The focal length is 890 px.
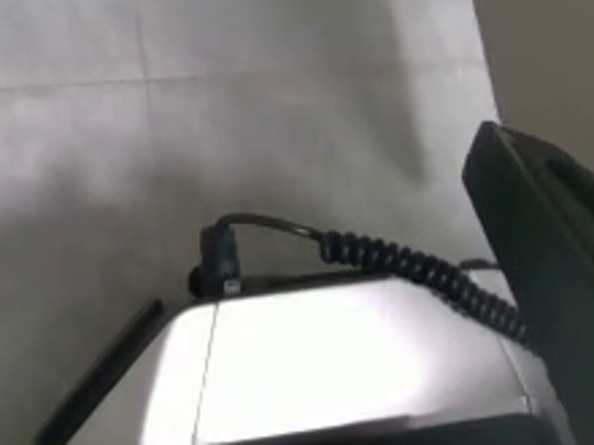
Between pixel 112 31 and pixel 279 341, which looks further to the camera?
pixel 112 31

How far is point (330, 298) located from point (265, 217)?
0.904 feet

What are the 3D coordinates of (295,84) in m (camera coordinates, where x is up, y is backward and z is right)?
(0.133, -0.874, -0.004)

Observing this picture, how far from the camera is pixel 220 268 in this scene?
0.594 m

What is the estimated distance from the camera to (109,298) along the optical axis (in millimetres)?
780

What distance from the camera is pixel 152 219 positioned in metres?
0.803

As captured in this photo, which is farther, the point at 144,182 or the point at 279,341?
the point at 144,182

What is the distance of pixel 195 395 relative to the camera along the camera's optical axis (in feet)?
1.798

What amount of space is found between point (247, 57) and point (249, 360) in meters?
0.385

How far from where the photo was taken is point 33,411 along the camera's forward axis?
741mm

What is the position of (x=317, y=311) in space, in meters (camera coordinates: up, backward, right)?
(-0.056, -0.577, 0.010)

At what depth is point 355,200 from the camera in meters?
0.883

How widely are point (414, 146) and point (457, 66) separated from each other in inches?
3.92

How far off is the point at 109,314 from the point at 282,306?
10.30 inches

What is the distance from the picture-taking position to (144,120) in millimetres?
812

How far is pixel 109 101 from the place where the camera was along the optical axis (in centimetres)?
80.1

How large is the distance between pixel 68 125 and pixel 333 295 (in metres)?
0.333

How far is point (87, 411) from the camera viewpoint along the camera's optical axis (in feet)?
1.766

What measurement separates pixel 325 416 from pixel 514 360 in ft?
0.443

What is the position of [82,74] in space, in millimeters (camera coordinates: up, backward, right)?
(138, -794, -197)
